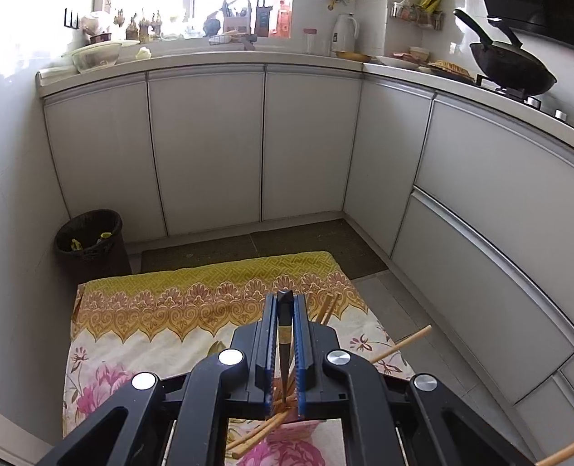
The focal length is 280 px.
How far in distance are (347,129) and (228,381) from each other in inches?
45.71

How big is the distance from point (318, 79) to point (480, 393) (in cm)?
124.9

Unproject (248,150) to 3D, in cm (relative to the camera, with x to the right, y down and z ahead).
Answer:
(-14.4, -30.8, 100.6)

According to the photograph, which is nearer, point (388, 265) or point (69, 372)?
point (69, 372)

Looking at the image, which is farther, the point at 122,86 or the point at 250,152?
the point at 250,152

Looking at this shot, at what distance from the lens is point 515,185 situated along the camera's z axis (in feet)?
1.66

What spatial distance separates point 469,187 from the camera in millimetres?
648

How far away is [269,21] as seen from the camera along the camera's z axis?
117.1cm

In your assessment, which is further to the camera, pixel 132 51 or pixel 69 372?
pixel 132 51

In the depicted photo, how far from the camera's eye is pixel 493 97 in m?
0.48

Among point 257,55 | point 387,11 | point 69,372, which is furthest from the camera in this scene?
point 387,11

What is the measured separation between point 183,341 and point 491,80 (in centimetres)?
116.4

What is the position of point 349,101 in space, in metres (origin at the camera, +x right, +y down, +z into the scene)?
(0.254, -0.532, 1.027)

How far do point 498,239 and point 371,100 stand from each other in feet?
2.30

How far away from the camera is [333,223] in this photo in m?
1.39

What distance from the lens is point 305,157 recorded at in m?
1.11

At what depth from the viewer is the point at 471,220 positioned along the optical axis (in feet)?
2.17

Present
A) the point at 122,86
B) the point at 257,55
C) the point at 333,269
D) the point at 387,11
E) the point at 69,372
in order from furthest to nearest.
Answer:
1. the point at 387,11
2. the point at 257,55
3. the point at 122,86
4. the point at 333,269
5. the point at 69,372

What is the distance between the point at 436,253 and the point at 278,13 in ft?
4.67

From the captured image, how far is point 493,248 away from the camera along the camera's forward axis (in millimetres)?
598

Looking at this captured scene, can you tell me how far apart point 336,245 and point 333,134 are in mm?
487

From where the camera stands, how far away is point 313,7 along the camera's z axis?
46.37 inches

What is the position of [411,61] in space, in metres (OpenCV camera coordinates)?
(0.624, -0.861, 1.112)
